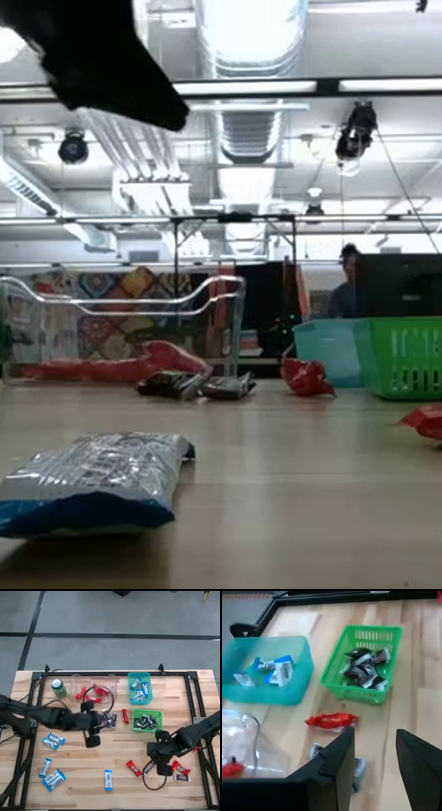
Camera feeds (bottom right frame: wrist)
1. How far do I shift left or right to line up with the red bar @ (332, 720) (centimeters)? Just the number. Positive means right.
-5.3
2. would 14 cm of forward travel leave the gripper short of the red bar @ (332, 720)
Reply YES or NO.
YES
